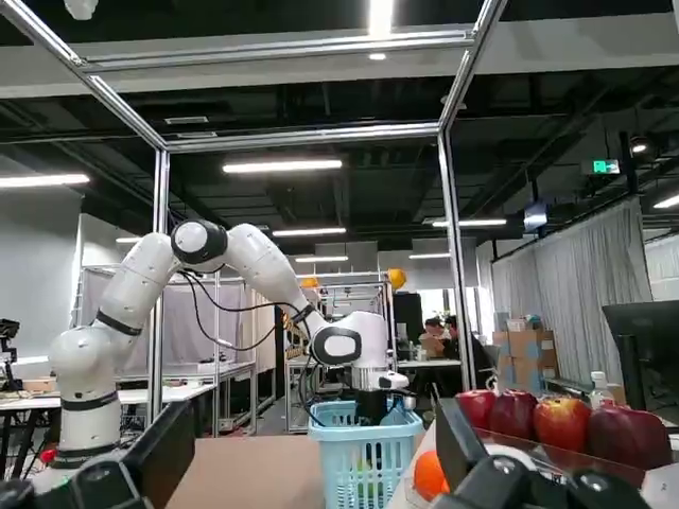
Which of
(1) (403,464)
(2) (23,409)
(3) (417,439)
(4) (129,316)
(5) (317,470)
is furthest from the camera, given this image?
(2) (23,409)

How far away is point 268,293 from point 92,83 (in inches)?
34.22

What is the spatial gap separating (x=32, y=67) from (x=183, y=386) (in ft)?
7.943

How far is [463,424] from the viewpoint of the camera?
11.7 cm

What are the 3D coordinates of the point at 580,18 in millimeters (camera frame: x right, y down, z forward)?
(1578, -1566, 2681)

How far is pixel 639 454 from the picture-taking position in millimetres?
430

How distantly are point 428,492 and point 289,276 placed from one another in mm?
497

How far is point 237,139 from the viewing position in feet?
5.548

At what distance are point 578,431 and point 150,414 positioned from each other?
4.739 feet

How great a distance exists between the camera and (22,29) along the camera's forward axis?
1.005m

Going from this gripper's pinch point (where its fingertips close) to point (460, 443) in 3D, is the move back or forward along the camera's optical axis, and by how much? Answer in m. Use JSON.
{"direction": "back", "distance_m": 0.050}

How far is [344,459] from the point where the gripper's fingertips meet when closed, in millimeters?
709

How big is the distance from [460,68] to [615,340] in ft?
3.050

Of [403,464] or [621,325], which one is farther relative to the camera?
[621,325]

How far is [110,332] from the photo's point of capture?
2.846ft

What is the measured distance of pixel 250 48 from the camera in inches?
44.34

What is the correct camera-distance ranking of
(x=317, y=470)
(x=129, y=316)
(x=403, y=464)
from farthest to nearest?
(x=317, y=470)
(x=129, y=316)
(x=403, y=464)

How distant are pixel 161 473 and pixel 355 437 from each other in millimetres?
713

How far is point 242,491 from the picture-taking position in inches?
37.28

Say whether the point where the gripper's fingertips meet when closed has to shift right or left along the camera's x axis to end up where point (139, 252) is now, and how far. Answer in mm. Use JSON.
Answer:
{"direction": "left", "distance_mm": 432}

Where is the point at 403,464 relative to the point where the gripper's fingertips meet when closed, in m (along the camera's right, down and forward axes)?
(0.128, 0.342, 0.620)

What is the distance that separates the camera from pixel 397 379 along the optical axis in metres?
0.929

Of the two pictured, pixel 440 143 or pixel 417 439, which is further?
pixel 440 143

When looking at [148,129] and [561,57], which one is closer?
[148,129]

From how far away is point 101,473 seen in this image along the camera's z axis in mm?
98

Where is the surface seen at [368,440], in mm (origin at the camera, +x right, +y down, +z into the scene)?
(53, 350, 776)

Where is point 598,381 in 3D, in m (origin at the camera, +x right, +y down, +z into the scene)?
(0.854, 0.414, 1.349)
